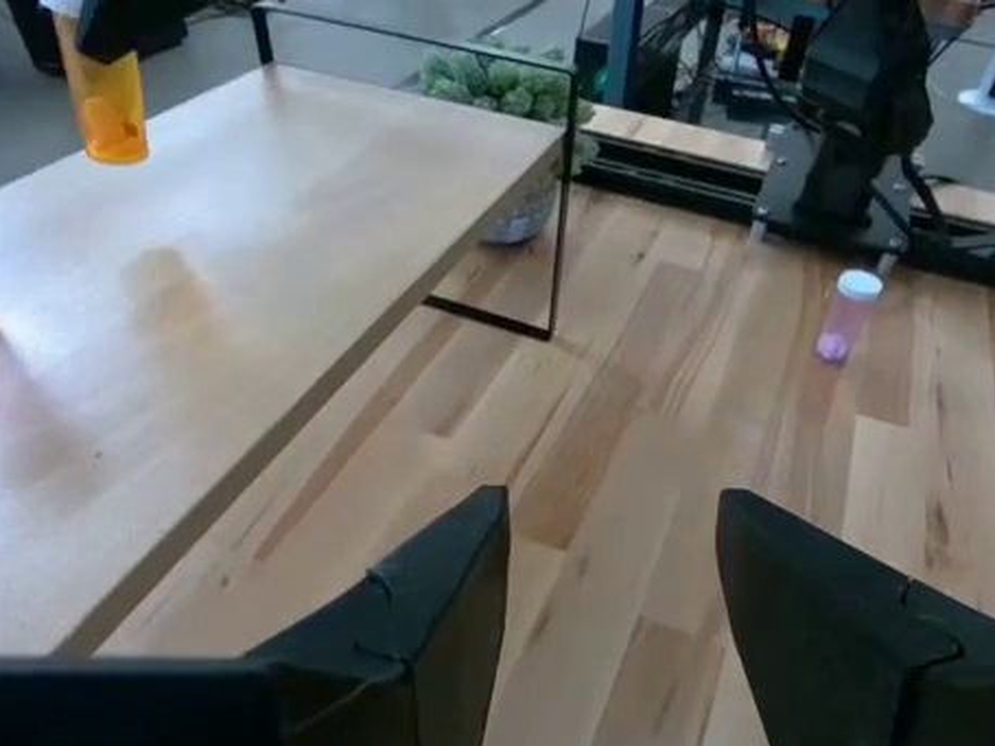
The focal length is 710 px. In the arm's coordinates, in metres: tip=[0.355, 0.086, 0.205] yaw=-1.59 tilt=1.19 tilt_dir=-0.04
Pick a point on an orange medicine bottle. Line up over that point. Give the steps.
Orange medicine bottle: pixel (108, 108)
Going straight down, the gripper lands: below the image
Error right in the image ≈ -0.195 m
Error up in the image ≈ 0.223 m
Image right, in the arm's axes = (cos(yaw), sin(yaw)) = (cos(-1.59), sin(-1.59)) = (-0.019, -1.000)
Image up, in the arm's axes = (-sin(yaw), cos(yaw)) = (1.000, -0.019)
Move = error right · image right + error up · image up = -0.195 · (-0.019, -1.000) + 0.223 · (1.000, -0.019) = (0.227, 0.191) m
Goal = tip + move = (0.355, 0.086) + (0.227, 0.191) = (0.582, 0.277) m
Distance to move = √(0.227² + 0.191²) = 0.297 m
Lined up before the move (within 0.02 m)? 0.297 ≥ 0.02, so no
